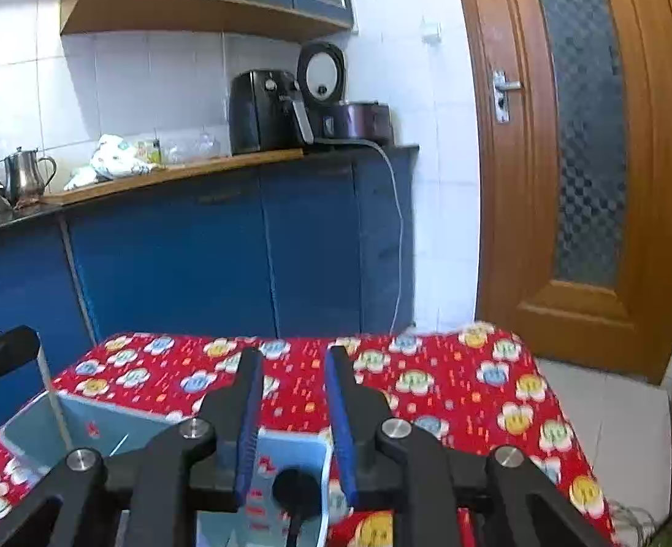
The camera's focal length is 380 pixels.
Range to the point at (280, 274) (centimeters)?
98.0 centimeters
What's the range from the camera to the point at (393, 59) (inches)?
51.8 inches
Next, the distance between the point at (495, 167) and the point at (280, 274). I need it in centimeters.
83.4 centimeters
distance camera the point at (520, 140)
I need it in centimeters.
111.5 centimeters
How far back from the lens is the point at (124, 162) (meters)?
0.634 meters
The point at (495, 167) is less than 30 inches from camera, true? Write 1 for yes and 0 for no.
0
